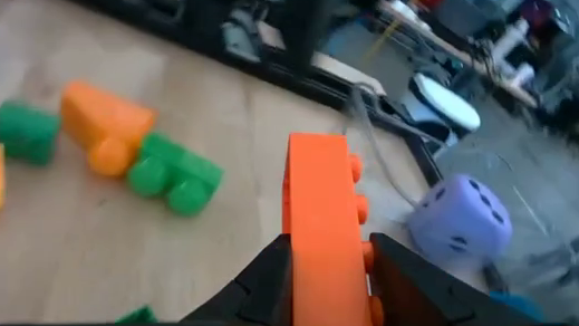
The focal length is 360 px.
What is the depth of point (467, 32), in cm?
237.7
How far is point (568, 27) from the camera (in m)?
3.658
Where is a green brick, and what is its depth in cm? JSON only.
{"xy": [27, 126], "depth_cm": 21.9}
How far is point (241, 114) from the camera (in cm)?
40.9
